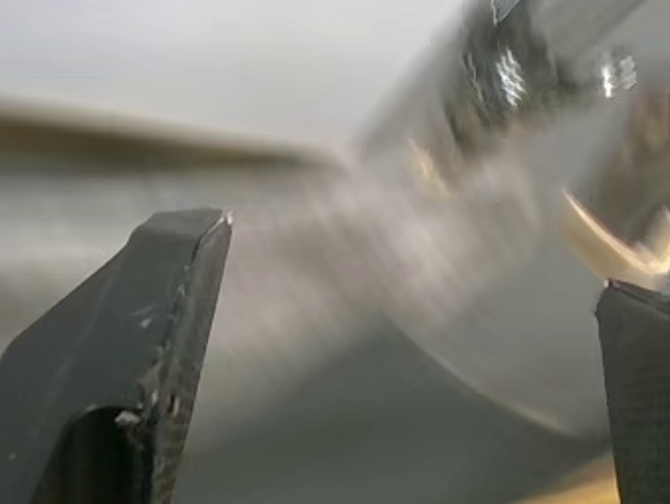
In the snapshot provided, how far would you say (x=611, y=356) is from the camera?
0.10m

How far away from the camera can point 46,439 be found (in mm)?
64

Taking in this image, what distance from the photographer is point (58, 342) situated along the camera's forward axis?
7.0 centimetres

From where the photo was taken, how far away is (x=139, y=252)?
8.1 centimetres

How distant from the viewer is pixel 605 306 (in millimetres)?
106
